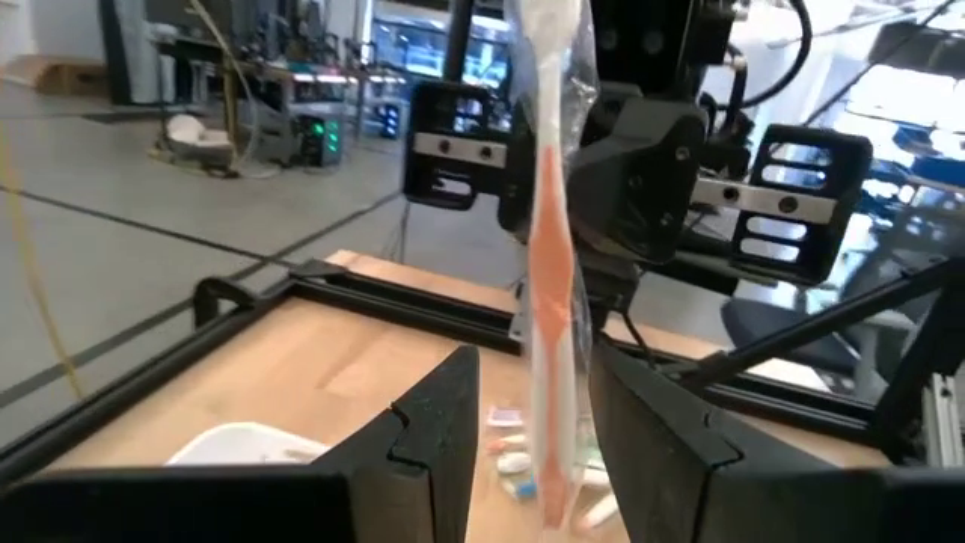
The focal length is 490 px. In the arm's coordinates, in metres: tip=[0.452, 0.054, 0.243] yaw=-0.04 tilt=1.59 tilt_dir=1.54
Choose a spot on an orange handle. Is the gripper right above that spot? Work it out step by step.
Orange handle: at (546, 287)
Where the gripper would land: below the image
Error right in the image ≈ 0.003 m
Error up in the image ≈ 0.023 m
Image right, in the arm's axes = (cos(yaw), sin(yaw)) = (cos(-0.04), sin(-0.04)) = (0.999, -0.040)
Image up, in the arm's axes = (-sin(yaw), cos(yaw)) = (0.040, 0.999)
Move = error right × image right + error up × image up = 0.003 × (0.999, -0.040) + 0.023 × (0.040, 0.999) = (0.004, 0.023) m
New position = tip + move = (0.452, 0.054) + (0.004, 0.023) = (0.456, 0.077) m
Distance to move = √(0.004² + 0.023²) = 0.023 m
Lined up (within 0.02 m)? 0.023 ≥ 0.02, so no
